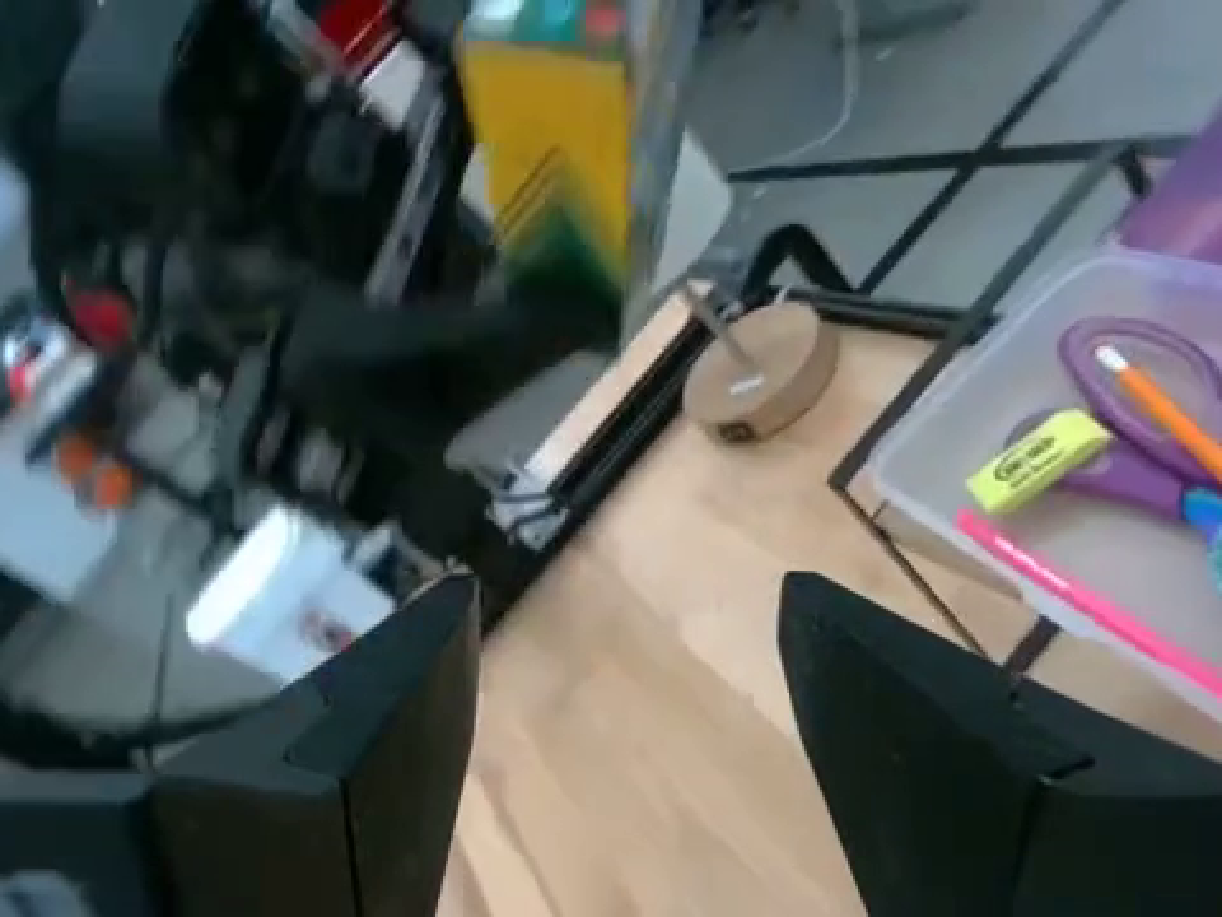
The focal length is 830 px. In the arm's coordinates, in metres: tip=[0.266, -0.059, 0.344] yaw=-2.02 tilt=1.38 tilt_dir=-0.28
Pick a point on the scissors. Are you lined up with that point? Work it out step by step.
Scissors: at (1144, 477)
Going straight down, the gripper lands: below the image
Offset right in the image: about 0.086 m
Offset up in the image: about 0.149 m
Image right, in the arm's axes = (cos(yaw), sin(yaw)) = (cos(-2.02), sin(-2.02)) = (-0.434, -0.901)
Image up, in the arm's axes = (-sin(yaw), cos(yaw)) = (0.901, -0.434)
Move = offset right * image right + offset up * image up = 0.086 * (-0.434, -0.901) + 0.149 * (0.901, -0.434) = (0.097, -0.142) m
Target = tip + move = (0.266, -0.059) + (0.097, -0.142) = (0.363, -0.201) m
Length of the move = sqrt(0.097^2 + (-0.142)^2) = 0.172 m
Lined up (within 0.02 m)? 0.172 >= 0.02, so no
